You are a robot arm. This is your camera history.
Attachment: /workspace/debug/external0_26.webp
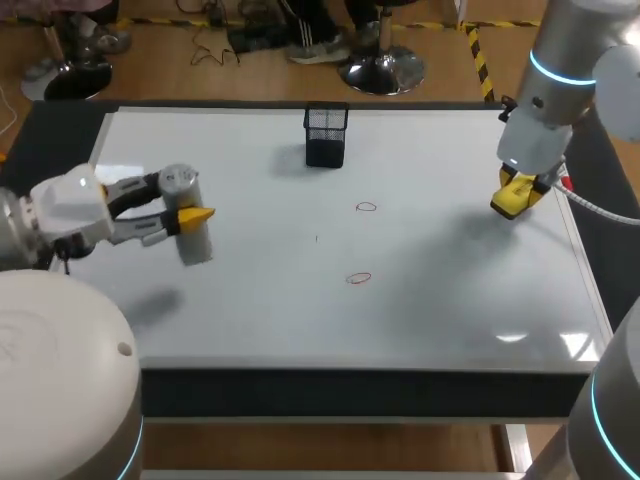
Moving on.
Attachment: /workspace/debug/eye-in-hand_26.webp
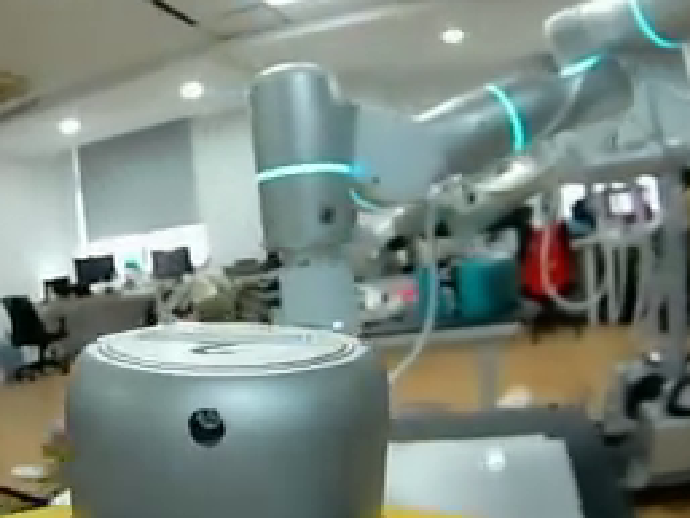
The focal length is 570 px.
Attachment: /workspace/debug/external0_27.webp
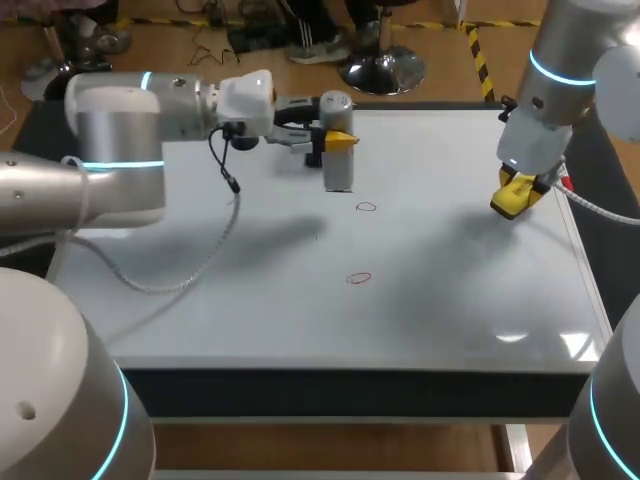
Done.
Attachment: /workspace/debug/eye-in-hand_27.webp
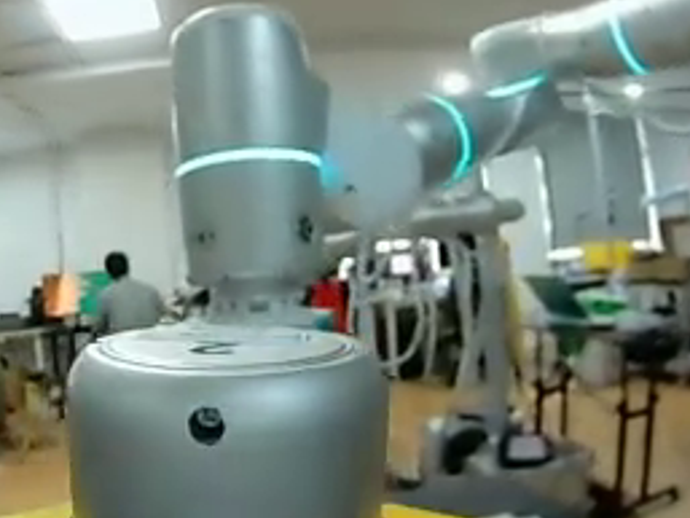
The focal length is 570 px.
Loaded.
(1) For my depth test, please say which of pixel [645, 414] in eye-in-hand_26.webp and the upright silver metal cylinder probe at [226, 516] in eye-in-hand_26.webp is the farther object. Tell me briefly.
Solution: pixel [645, 414] in eye-in-hand_26.webp
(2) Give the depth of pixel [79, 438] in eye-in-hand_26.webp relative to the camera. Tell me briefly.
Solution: 0.07 m, roughly.
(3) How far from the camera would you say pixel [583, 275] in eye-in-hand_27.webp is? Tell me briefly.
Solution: About 4.64 m.
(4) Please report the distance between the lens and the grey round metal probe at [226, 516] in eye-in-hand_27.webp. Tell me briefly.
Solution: Estimated at 0.07 m.
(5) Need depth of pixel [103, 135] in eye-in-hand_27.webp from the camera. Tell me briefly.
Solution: Roughly 4.60 m.
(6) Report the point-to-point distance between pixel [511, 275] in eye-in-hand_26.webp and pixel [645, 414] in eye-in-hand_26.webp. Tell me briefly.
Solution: 0.79 m or so.
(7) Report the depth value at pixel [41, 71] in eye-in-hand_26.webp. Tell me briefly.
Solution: Looks like 3.80 m.
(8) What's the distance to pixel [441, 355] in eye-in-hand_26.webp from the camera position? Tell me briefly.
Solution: It's 4.18 m away.
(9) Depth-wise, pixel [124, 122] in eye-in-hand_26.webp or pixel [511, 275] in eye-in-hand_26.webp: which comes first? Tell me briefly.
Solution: Closer: pixel [511, 275] in eye-in-hand_26.webp
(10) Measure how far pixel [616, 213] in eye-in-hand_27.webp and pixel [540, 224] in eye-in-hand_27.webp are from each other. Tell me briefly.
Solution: 0.72 m
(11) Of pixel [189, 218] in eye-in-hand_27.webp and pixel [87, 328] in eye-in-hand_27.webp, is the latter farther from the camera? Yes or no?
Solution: yes
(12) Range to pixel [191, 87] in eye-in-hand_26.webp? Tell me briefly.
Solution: About 4.77 m.
